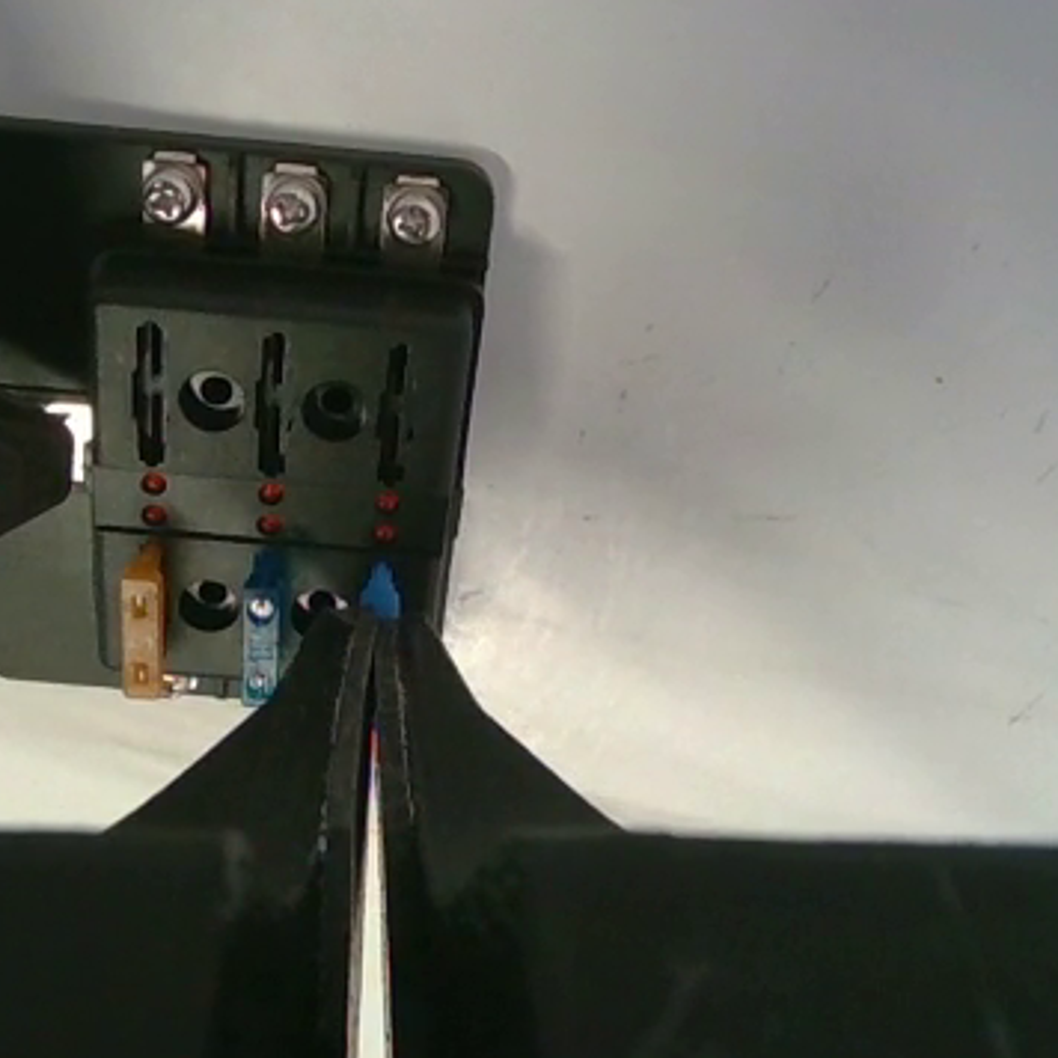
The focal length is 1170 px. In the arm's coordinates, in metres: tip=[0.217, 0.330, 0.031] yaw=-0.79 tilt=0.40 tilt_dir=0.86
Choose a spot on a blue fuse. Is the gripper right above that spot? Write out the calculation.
Blue fuse: pixel (265, 619)
Where the gripper would land: (362, 538)
Error right in the picture ≈ -0.011 m
Error up in the picture ≈ 0.000 m
Picture right, in the arm's axes = (cos(yaw), sin(yaw)) = (cos(-0.79), sin(-0.79)) = (0.704, -0.710)
Picture up, in the arm's axes = (-sin(yaw), cos(yaw)) = (0.710, 0.704)
Move = error right * picture right + error up * picture up = -0.011 * (0.704, -0.710) + 0.000 * (0.710, 0.704) = (-0.008, 0.008) m
New position = tip + move = (0.217, 0.330) + (-0.008, 0.008) = (0.209, 0.338) m
Length of the move = sqrt((-0.008)^2 + 0.008^2) = 0.011 m
Lined up (within 0.02 m)? 0.011 < 0.02, so yes
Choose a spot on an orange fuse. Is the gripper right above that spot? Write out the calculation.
Orange fuse: pixel (144, 625)
Where the gripper would land: (362, 538)
Error right in the picture ≈ -0.027 m
Error up in the picture ≈ 0.001 m
Picture right, in the arm's axes = (cos(yaw), sin(yaw)) = (cos(-0.79), sin(-0.79)) = (0.704, -0.710)
Picture up, in the arm's axes = (-sin(yaw), cos(yaw)) = (0.710, 0.704)
Move = error right * picture right + error up * picture up = -0.027 * (0.704, -0.710) + 0.001 * (0.710, 0.704) = (-0.018, 0.020) m
New position = tip + move = (0.217, 0.330) + (-0.018, 0.020) = (0.199, 0.350) m
Length of the move = sqrt((-0.018)^2 + 0.020^2) = 0.027 m
Lined up (within 0.02 m)? 0.027 >= 0.02, so no
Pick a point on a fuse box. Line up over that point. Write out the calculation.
Fuse box: pixel (277, 441)
Where the gripper would land: (362, 538)
Error right in the picture ≈ -0.009 m
Error up in the picture ≈ 0.024 m
Picture right, in the arm's axes = (cos(yaw), sin(yaw)) = (cos(-0.79), sin(-0.79)) = (0.704, -0.710)
Picture up, in the arm's axes = (-sin(yaw), cos(yaw)) = (0.710, 0.704)
Move = error right * picture right + error up * picture up = -0.009 * (0.704, -0.710) + 0.024 * (0.710, 0.704) = (0.011, 0.023) m
New position = tip + move = (0.217, 0.330) + (0.011, 0.023) = (0.228, 0.353) m
Length of the move = sqrt(0.011^2 + 0.023^2) = 0.025 m
Already lined up (within 0.02 m)? 0.025 >= 0.02, so no
